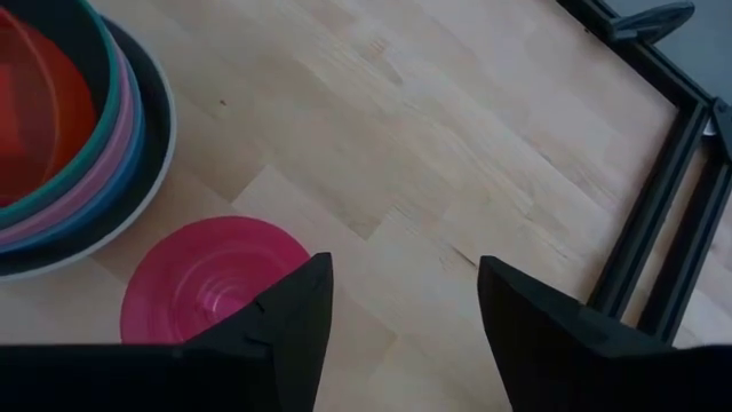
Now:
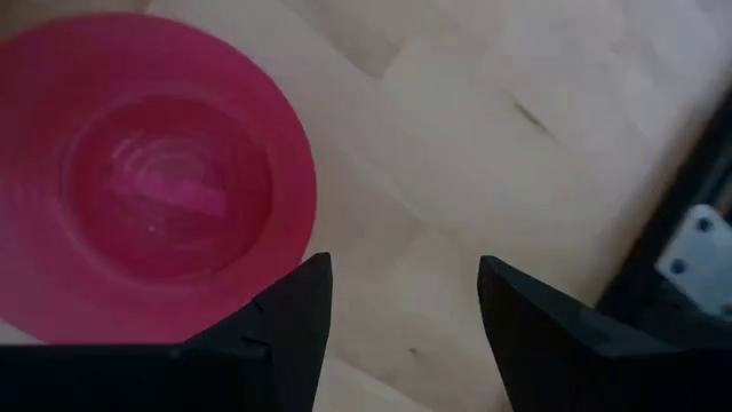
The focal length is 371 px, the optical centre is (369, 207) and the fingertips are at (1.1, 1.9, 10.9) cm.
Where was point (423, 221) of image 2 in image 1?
[398, 335]
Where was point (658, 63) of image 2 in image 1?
[561, 227]
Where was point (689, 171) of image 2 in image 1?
[596, 297]
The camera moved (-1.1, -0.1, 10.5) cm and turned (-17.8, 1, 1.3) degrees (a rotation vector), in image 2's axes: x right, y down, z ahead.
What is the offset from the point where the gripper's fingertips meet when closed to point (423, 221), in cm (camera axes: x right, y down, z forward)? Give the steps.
Match in image 1: (398, 335)
Lens distortion: small
With the camera's turn undone = (398, 335) rotated by (17.8, -1, -1.3) degrees = (392, 214)
Parallax in x = 392 - 423 = -31 px
Pixels from centre = 392 - 369 = 23 px
Depth = (focal length * move right - pixels from centre * move ahead) / parallax = (371 * (-1.1) - 23 * 10.5) / (-31) = (-408.1 - 241.5) / (-31) = -649.6 / (-31) = 21.0 cm
Right of the camera = (x - centre x) * depth / focal length = (423 - 369) * 21.0 / 371 = 3.1 cm
Down from the camera = (y - centre y) * depth / focal length = (221 - 207) * 21.0 / 371 = 0.8 cm
Offset = (right, down, depth) - fingertips = (3.1, 0.8, 21.0) - (1.1, 1.9, 10.9) = (2.0, -1.1, 10.1) cm
Between the fingers? no
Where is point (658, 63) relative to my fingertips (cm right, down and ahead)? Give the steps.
Match in image 1: (561, 227)
Lens distortion: small
With the camera's turn undone = (561, 227) rotated by (17.8, -1, -1.3) degrees = (558, 105)
Parallax in x = 558 - 658 = -100 px
Pixels from centre = 558 - 369 = 189 px
Depth = (focal length * move right - pixels from centre * move ahead) / parallax = (371 * (-1.1) - 189 * 10.5) / (-100) = (-408.1 - 1984.5) / (-100) = -2392.6 / (-100) = 23.9 cm
Right of the camera ≈ 18.9 cm
Down from the camera ≈ -9.4 cm
Offset = (right, down, depth) - fingertips = (18.9, -9.4, 23.9) - (1.1, 1.9, 10.9) = (17.8, -11.3, 13.0) cm
Between the fingers? no
